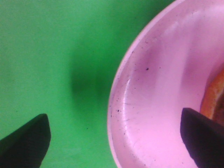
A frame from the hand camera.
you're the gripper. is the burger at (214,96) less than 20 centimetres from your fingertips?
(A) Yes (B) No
A
